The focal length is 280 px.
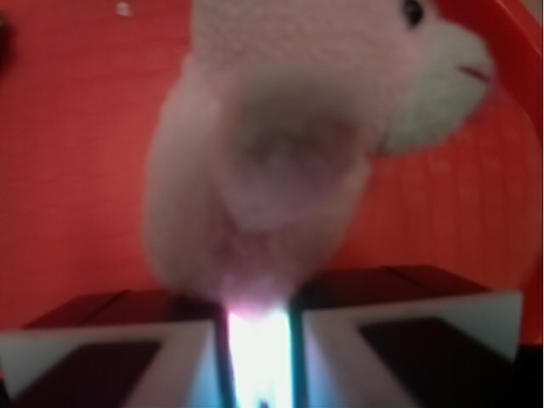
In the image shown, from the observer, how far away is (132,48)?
0.07 m

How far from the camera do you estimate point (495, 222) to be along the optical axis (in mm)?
80

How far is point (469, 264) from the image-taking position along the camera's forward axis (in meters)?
0.08

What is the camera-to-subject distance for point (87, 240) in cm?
7.3

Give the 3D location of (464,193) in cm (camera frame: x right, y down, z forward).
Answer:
(6.1, -0.4, 7.9)

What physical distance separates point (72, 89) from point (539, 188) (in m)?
0.14

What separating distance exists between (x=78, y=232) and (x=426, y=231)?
3.81 inches

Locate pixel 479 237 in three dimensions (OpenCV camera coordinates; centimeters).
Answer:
(6.7, 0.9, 8.0)

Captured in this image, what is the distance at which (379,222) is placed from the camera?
0.08 metres

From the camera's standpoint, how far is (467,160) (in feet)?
0.26

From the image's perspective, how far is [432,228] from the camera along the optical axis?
0.08 metres

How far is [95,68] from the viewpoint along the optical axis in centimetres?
7.1

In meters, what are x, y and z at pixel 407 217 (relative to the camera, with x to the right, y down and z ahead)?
(0.042, 0.003, 0.078)

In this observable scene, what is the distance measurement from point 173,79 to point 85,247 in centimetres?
5.1

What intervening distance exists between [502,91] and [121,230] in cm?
11.9

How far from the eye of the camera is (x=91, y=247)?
7.3cm

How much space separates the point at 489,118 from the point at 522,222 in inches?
1.35
